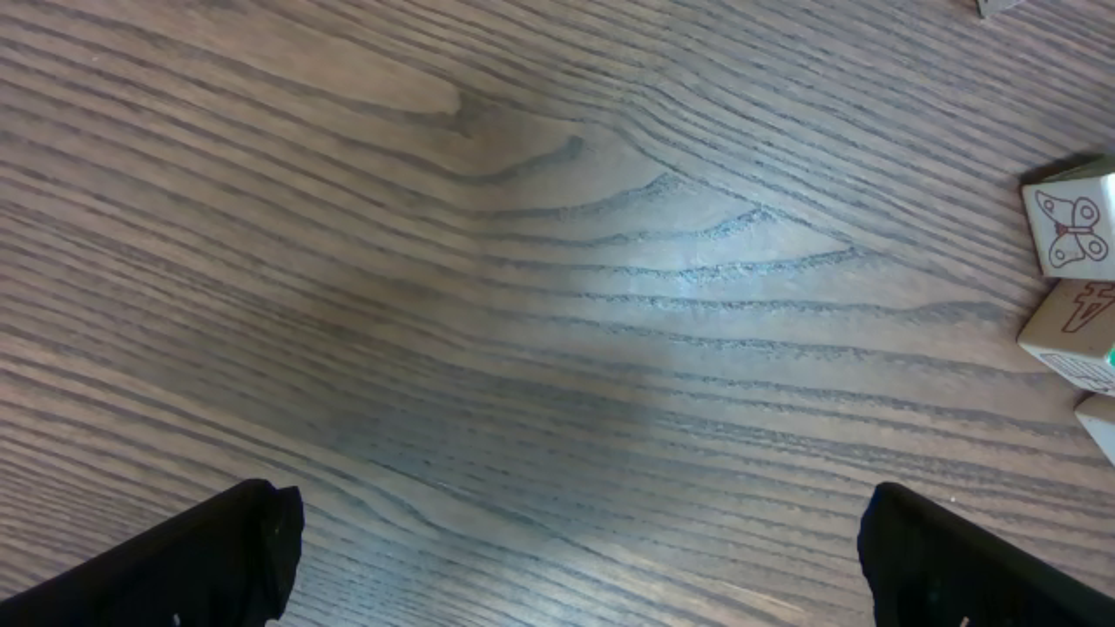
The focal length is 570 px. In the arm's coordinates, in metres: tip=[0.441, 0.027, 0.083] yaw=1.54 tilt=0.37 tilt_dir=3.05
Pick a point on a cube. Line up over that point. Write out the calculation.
Cube: pixel (1067, 338)
Going straight down, the gripper lands at: (550, 395)
Error right in the picture: about 0.154 m
Error up in the picture: about 0.022 m
Picture right, in the arm's axes = (cos(yaw), sin(yaw)) = (cos(1.54), sin(1.54)) = (0.031, 1.000)
Picture up, in the arm's axes = (-sin(yaw), cos(yaw)) = (-1.000, 0.031)
Move = error right * picture right + error up * picture up = 0.154 * (0.031, 1.000) + 0.022 * (-1.000, 0.031) = (-0.017, 0.155) m
New position = tip + move = (0.441, 0.027) + (-0.017, 0.155) = (0.424, 0.182) m
Length of the move = sqrt((-0.017)^2 + 0.155^2) = 0.156 m
Lined up already (within 0.02 m)? 0.156 >= 0.02, so no
